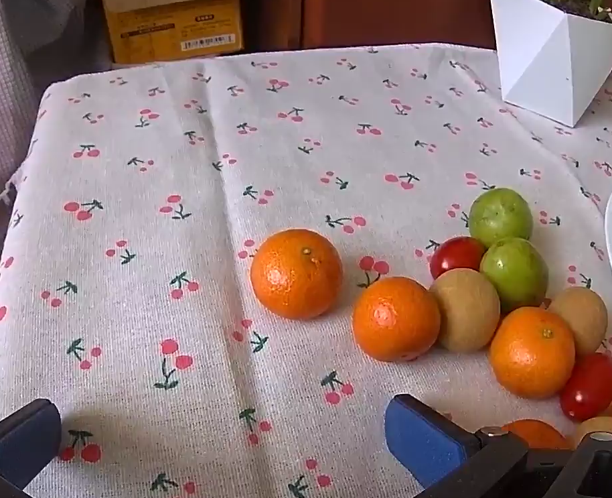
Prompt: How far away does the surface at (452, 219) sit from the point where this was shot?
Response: 23.1 cm

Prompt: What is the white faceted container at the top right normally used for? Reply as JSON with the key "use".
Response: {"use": "holding a plant"}

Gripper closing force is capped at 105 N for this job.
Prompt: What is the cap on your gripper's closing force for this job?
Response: My gripper's closing force is capped at 105 N.

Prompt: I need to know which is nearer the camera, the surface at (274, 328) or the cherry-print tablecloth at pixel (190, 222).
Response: the surface at (274, 328)

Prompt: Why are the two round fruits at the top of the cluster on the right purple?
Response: They aren't purple; those two round fruits are green.

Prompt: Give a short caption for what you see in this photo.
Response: Assorted small fruits are gathered on a patterned cloth in front of a gripper.

